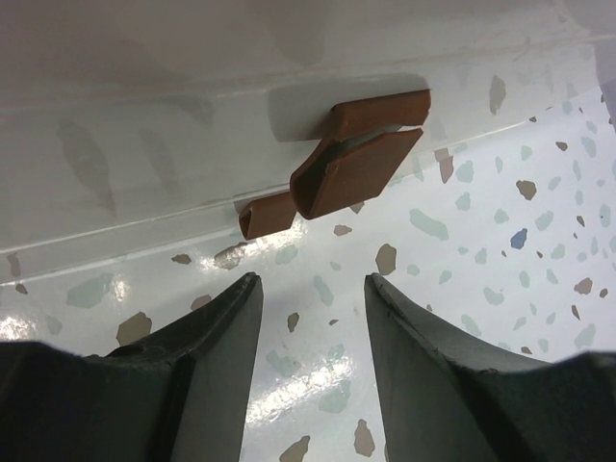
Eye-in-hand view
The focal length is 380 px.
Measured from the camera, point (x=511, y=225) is 10.4 in away.
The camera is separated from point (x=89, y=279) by 6.7 in.
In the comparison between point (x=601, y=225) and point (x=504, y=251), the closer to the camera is point (x=504, y=251).
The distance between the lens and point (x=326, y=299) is 8.2 in.
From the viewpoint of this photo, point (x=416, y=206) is 9.3 in away.
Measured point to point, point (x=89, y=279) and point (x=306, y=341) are 4.3 in apart.
